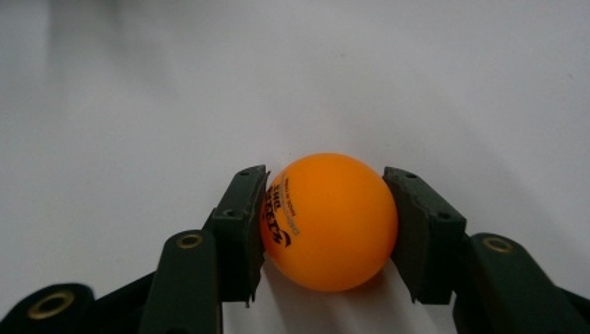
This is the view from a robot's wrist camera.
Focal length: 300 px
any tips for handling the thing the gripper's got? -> hold it gently, since squeezing too hard could dent or crack it.
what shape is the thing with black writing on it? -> round, like a sphere
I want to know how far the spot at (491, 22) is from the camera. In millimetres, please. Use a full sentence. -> Measured from the camera, the spot at (491, 22) is 157 millimetres away.
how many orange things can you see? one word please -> one
